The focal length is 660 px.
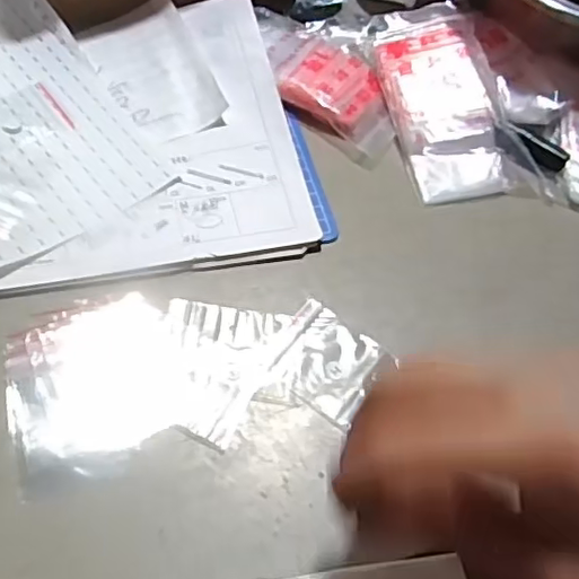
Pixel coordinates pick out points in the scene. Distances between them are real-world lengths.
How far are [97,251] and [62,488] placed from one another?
129 millimetres

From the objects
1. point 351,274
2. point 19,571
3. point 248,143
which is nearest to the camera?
point 19,571

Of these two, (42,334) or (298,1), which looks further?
(298,1)

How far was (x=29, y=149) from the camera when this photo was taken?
15.34 inches

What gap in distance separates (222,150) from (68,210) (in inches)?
4.01

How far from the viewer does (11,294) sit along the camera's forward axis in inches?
13.14

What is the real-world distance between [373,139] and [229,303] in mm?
154

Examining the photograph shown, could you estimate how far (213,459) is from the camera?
0.981 ft

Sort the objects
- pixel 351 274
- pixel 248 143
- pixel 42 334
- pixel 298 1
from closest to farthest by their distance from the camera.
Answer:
pixel 42 334, pixel 351 274, pixel 248 143, pixel 298 1

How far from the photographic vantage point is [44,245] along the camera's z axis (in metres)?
0.350

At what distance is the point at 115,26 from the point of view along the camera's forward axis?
1.476 ft

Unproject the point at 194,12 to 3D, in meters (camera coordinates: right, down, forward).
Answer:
(-0.068, -0.196, 0.451)

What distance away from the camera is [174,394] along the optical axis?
313 mm

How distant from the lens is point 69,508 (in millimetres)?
282

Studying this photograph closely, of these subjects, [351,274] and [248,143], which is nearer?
[351,274]

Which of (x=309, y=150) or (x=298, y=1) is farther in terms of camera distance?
(x=298, y=1)

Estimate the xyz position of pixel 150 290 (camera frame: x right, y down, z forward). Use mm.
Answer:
(-74, 0, 343)

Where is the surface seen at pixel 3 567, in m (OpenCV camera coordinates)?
(-0.120, 0.116, 0.271)

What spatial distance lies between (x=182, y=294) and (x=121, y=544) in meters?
0.125

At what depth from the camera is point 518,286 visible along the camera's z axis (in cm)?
37.0

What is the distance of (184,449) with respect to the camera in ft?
0.982

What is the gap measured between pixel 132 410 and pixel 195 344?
0.151 ft

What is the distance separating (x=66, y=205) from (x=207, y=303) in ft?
0.342
